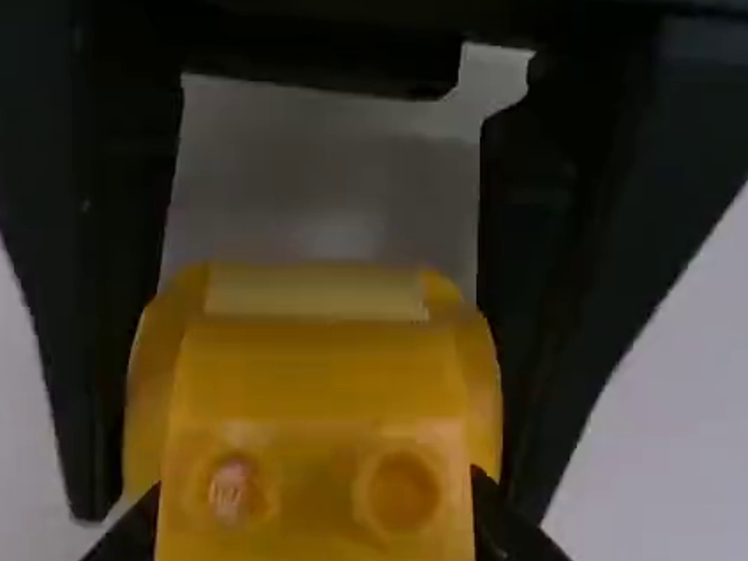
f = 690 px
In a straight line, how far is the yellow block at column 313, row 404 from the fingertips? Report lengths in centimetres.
Approx. 2.7 cm.
